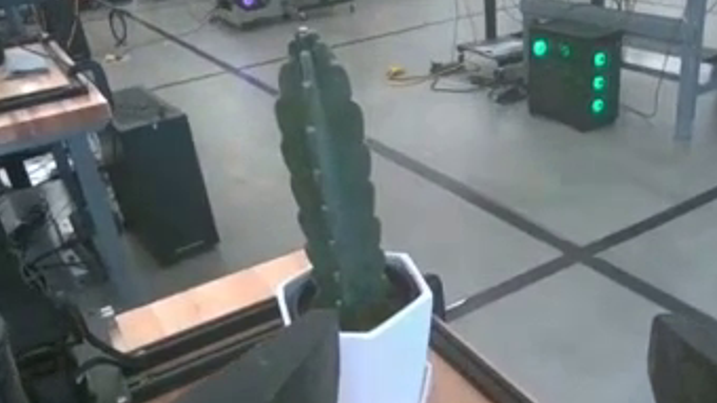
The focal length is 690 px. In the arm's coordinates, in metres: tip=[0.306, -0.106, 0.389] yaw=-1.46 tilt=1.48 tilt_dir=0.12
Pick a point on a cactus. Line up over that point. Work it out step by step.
Cactus: pixel (332, 184)
Spot straight below the gripper: below the image
Offset right in the image: about -0.095 m
Offset up in the image: about 0.409 m
Image right, in the arm's axes = (cos(yaw), sin(yaw)) = (cos(-1.46), sin(-1.46)) = (0.111, -0.994)
Image up, in the arm's axes = (-sin(yaw), cos(yaw)) = (0.994, 0.111)
Move = offset right * image right + offset up * image up = -0.095 * (0.111, -0.994) + 0.409 * (0.994, 0.111) = (0.396, 0.140) m
Goal = tip + move = (0.306, -0.106) + (0.396, 0.140) = (0.702, 0.034) m
Length of the move = sqrt(0.396^2 + 0.140^2) = 0.420 m
Lined up before the move (within 0.02 m)? 0.420 >= 0.02, so no
